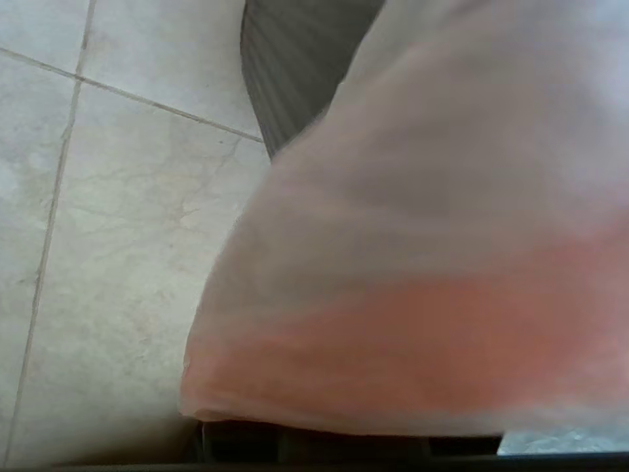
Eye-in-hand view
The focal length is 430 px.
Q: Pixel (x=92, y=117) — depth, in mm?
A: 294 mm
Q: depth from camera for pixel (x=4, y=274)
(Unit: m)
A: 0.338 m
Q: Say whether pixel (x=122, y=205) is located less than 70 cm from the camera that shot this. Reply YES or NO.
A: YES
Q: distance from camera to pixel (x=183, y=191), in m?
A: 0.343 m
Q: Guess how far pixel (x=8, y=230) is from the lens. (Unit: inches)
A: 12.6 in
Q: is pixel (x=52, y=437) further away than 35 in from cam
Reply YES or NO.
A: NO
